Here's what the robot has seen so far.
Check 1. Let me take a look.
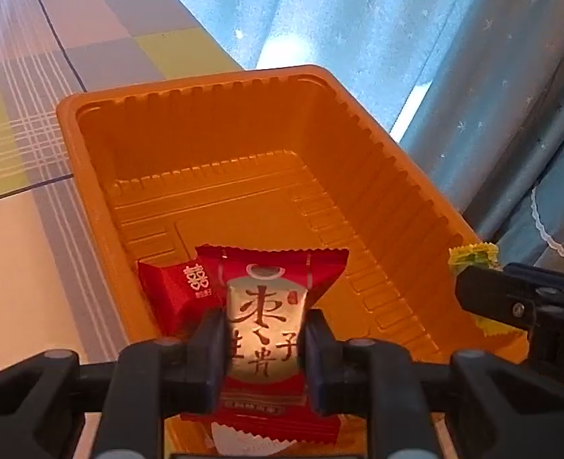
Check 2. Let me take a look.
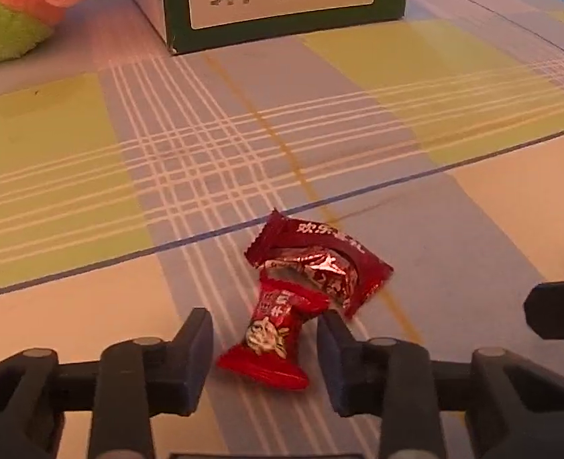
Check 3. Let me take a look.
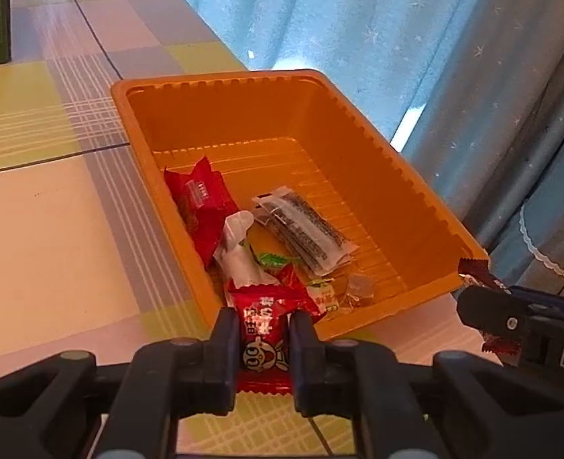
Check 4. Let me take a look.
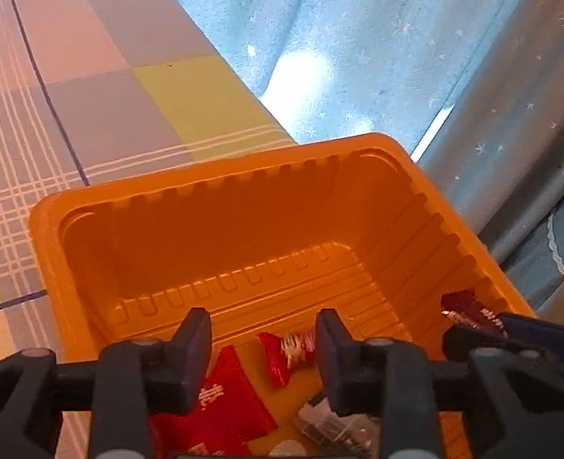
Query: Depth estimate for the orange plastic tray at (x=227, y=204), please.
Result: around 255 mm
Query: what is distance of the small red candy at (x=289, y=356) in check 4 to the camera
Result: around 253 mm
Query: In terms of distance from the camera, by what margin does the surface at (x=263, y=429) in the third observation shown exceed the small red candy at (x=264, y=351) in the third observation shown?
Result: around 151 mm
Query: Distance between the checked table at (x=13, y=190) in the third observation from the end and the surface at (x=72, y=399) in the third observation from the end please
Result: around 171 mm
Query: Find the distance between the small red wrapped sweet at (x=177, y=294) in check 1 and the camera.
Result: around 253 mm
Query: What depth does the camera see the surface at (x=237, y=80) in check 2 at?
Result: around 302 mm
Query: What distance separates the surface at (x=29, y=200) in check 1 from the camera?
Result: around 318 mm
